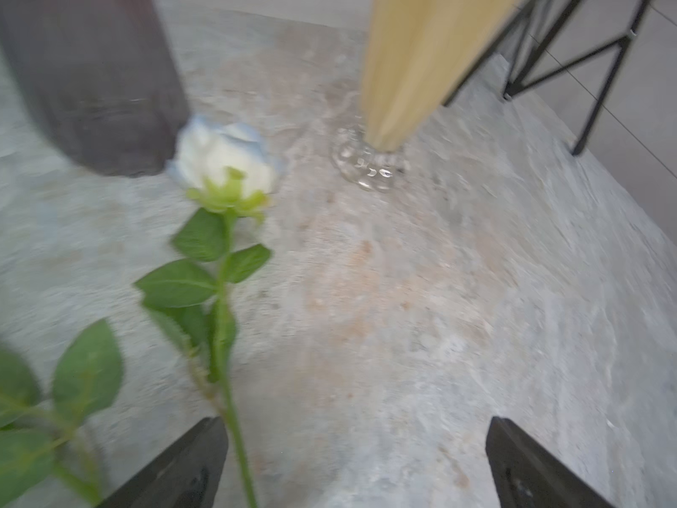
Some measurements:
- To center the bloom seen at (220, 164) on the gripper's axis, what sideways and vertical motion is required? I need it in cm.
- The gripper should go 9.3 cm left and 5.8 cm up.
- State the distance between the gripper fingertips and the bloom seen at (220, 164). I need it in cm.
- About 17.7 cm from the bloom seen at (220, 164).
